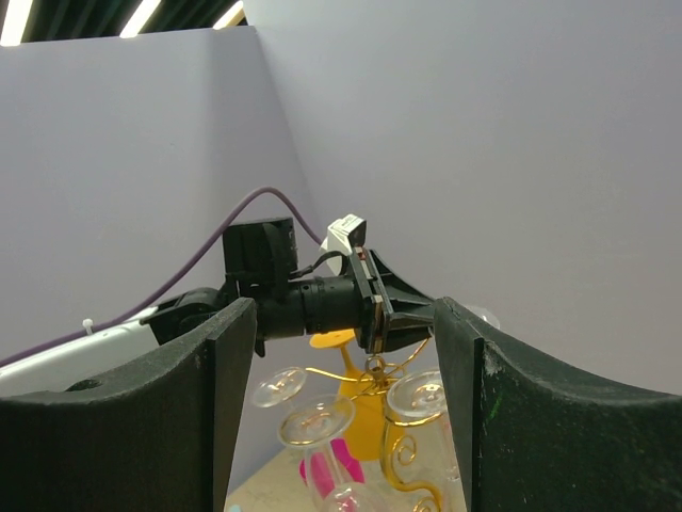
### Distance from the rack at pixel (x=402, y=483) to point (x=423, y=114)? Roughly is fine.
60 cm

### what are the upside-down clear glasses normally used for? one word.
drinking

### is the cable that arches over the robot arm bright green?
no, it's purple

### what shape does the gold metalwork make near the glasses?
it curls into spiral scrolls.

